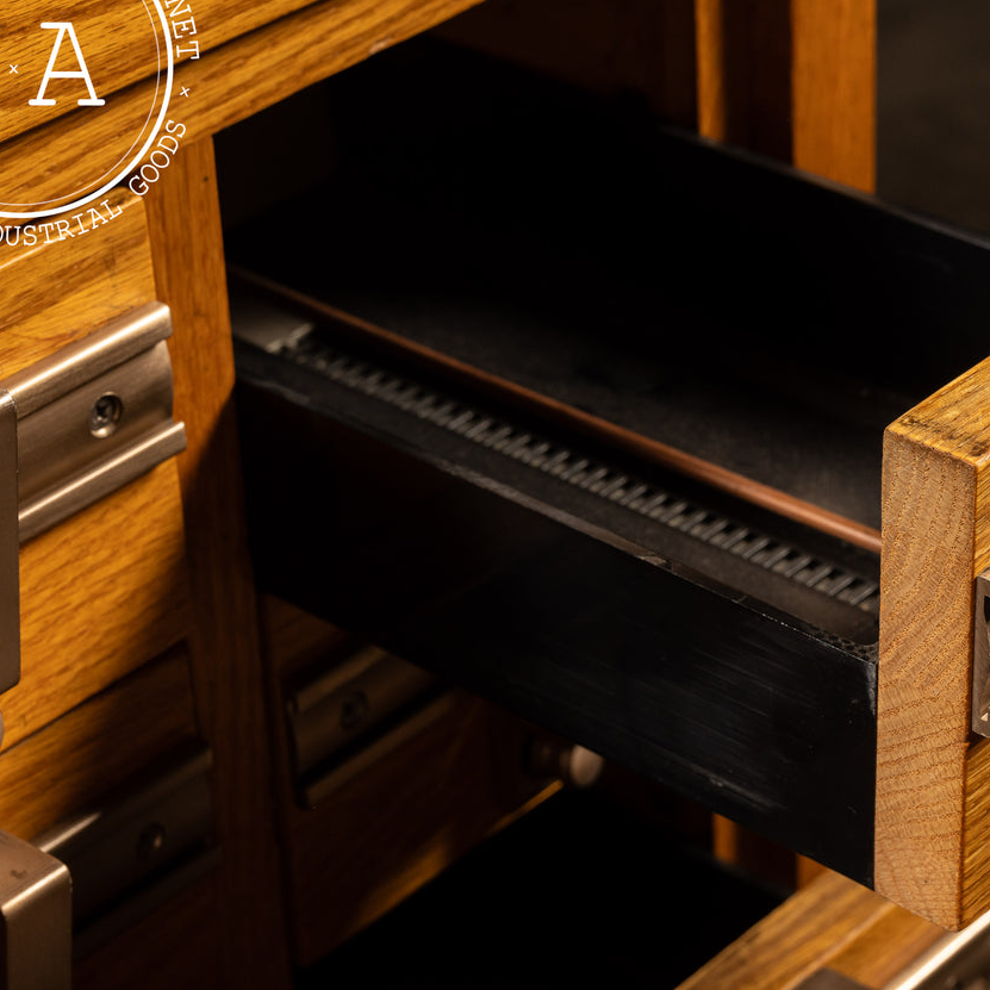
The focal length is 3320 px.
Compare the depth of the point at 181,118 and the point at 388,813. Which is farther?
Of the two, the point at 181,118 and the point at 388,813, the farther is the point at 388,813.
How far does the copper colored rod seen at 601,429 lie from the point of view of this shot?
The copper colored rod seen at 601,429 is at a depth of 38.5 inches.
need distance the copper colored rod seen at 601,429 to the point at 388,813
Between the copper colored rod seen at 601,429 and the point at 388,813, the distance is 7.9 inches.
